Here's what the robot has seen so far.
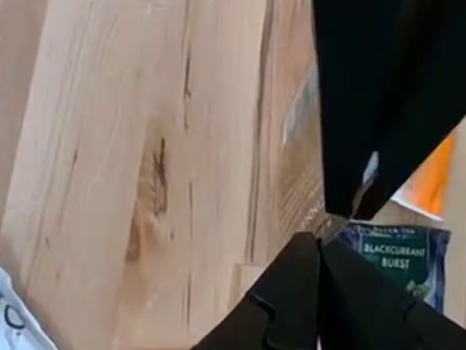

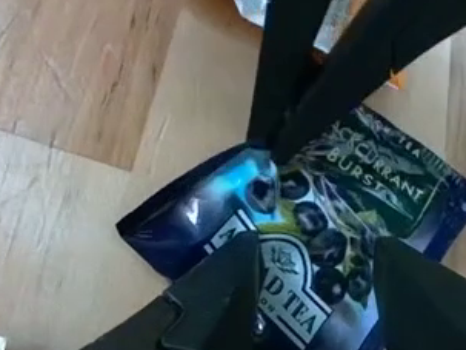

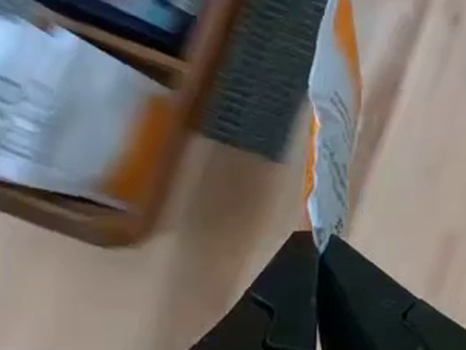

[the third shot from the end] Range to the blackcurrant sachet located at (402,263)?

0.233 m

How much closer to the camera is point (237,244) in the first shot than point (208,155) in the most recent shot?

0.053 m

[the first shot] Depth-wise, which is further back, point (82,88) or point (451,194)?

point (451,194)

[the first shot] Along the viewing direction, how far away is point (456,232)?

0.251 m

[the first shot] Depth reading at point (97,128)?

0.196 m

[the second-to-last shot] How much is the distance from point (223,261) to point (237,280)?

0.008 m

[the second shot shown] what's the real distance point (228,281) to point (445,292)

0.035 m

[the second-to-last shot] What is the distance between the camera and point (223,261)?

0.090 m

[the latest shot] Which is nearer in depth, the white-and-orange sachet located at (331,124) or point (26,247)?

the white-and-orange sachet located at (331,124)

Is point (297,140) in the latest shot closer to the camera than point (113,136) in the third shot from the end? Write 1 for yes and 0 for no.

0

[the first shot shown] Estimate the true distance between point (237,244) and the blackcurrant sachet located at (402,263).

0.083 m

